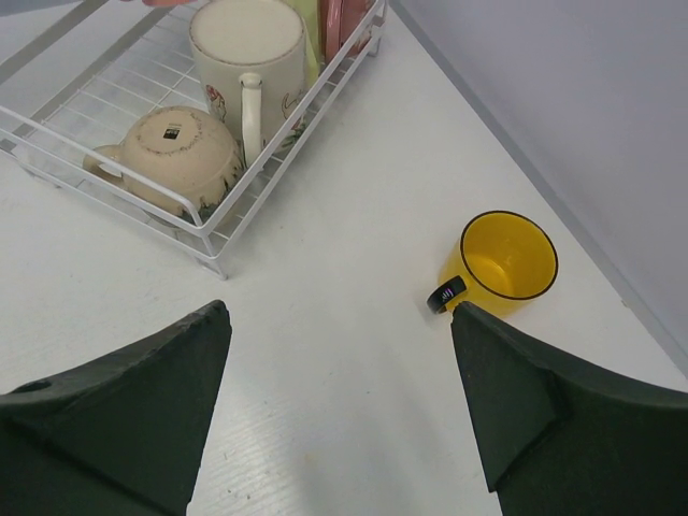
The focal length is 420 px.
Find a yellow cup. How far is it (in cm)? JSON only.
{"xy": [502, 263], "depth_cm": 44.0}
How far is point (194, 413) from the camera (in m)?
0.114
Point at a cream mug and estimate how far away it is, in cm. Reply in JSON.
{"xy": [247, 42], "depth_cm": 35.6}
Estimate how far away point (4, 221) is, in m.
0.433
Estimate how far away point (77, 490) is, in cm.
6.8
